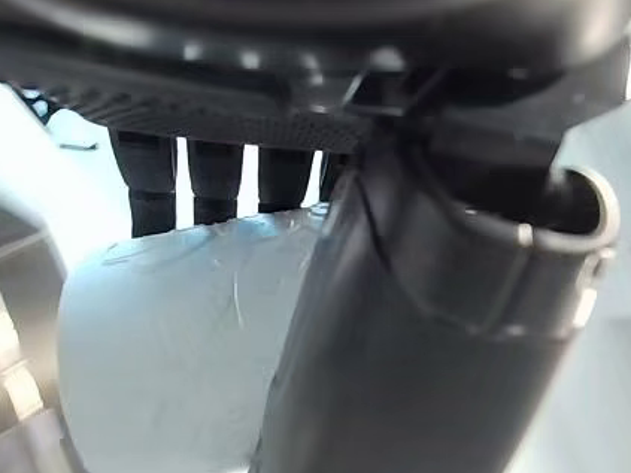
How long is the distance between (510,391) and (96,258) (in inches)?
3.56

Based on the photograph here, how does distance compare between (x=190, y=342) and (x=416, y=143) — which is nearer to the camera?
(x=416, y=143)

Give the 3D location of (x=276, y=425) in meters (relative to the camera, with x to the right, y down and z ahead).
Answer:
(-0.006, 0.031, 0.072)

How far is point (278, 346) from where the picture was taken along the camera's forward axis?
8.5cm

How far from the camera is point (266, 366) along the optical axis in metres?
0.085

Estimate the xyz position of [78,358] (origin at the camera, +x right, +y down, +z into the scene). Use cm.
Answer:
(-5.0, 2.5, 9.1)

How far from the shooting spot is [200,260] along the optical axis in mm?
95

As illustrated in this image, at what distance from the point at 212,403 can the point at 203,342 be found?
0.47 inches

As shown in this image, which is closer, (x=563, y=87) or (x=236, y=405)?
(x=563, y=87)

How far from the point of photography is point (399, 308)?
0.181 ft

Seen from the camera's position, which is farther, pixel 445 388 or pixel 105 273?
pixel 105 273

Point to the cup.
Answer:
[170,354]

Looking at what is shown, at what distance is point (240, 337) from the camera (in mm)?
87

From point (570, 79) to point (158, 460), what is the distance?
9.3 centimetres

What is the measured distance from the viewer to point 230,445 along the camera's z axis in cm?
8.5

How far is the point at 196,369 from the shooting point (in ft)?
0.285

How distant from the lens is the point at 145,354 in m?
0.089
